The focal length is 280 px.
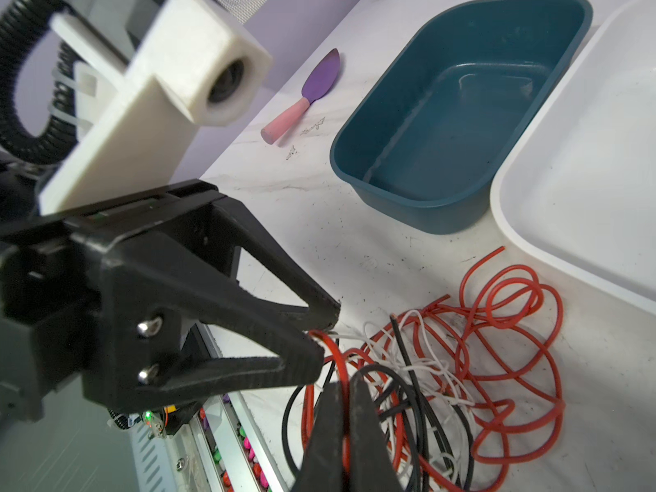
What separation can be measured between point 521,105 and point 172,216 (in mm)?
332

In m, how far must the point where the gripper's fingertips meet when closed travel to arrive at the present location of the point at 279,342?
0.03

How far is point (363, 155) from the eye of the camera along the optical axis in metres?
0.32

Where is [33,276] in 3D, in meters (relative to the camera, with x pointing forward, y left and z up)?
(0.087, 0.086, -0.008)

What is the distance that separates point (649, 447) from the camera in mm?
146

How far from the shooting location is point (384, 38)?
46.0cm

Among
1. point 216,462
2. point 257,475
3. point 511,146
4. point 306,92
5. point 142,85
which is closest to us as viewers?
point 142,85

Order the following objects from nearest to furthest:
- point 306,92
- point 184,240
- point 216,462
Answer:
point 184,240 < point 216,462 < point 306,92

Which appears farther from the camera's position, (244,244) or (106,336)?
(244,244)

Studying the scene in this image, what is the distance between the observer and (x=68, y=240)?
92 millimetres

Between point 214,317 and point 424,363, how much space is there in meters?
0.17

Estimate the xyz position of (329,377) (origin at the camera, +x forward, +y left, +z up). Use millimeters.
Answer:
(232, -2, -102)

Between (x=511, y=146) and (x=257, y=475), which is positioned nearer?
(x=511, y=146)

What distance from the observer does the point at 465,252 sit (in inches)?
9.42

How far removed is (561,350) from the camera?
0.18m

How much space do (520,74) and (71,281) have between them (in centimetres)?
40.0

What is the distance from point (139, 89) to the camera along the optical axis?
0.08 meters

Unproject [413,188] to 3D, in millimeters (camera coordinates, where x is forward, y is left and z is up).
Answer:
(292, -94, 58)

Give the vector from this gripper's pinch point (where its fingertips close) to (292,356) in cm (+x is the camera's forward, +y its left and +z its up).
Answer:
(1.1, 1.7, 0.9)

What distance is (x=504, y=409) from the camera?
7.16 inches

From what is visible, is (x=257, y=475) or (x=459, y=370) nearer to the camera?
(x=459, y=370)

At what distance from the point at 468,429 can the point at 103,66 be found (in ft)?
0.81

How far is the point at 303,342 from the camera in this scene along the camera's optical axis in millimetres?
106

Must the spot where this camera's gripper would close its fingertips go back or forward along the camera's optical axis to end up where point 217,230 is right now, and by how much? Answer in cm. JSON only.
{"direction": "forward", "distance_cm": 4.0}

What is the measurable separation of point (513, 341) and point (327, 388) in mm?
173

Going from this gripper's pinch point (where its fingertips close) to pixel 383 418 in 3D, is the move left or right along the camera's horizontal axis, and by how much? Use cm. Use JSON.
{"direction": "right", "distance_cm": 2.3}

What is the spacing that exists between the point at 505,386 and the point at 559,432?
33 mm
